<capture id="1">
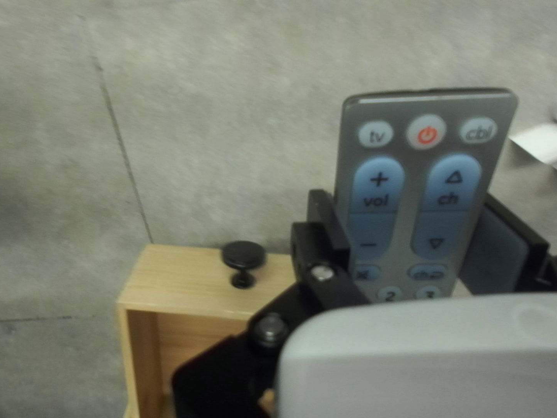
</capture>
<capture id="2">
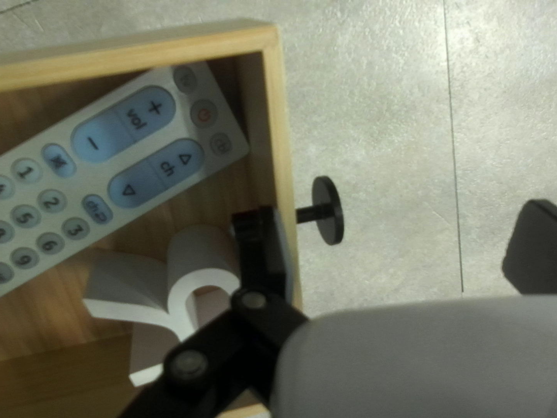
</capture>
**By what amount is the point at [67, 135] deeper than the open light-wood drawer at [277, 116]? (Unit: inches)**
~1.0 in

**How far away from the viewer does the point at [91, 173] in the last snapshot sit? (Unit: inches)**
~6.3 in

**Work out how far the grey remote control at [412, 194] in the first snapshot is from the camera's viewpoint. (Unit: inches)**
~5.3 in

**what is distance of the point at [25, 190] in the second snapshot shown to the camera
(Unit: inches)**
~6.1 in

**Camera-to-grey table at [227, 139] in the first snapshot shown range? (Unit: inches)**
~14.3 in

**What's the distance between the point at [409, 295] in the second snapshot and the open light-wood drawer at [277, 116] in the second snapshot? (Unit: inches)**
~10.9 in

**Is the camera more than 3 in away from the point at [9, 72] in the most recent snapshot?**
Yes

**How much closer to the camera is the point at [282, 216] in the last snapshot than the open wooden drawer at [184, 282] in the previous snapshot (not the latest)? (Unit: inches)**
5.7 in

